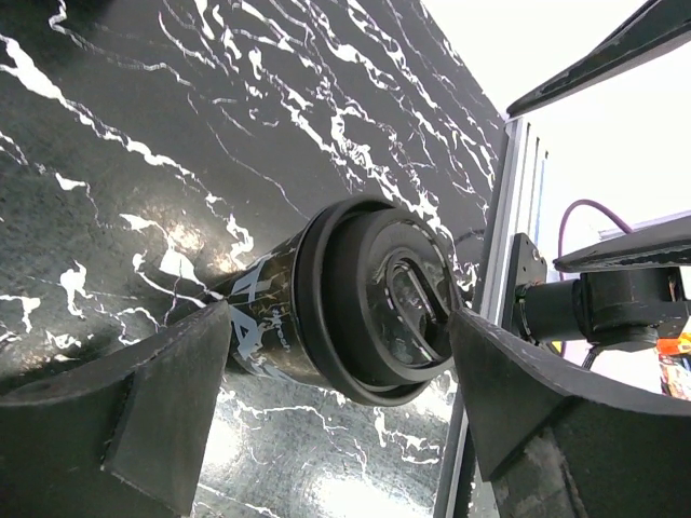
Which one's nearer, the spot at (590, 393) or the spot at (436, 37)?
the spot at (590, 393)
Estimate depth: the spot at (140, 231). In mm, please. A rough figure will do. Say it as you would aloud.
two hundred fourteen millimetres
What's the depth to the spot at (487, 220), in mm? A rough figure will do. Say it as you would aloud.
four hundred seventy-three millimetres
Give an estimate of the distance between the spot at (140, 231) and the spot at (133, 291). In mm, please. A rough figure will do. Say it as you would aloud.
thirty-one millimetres
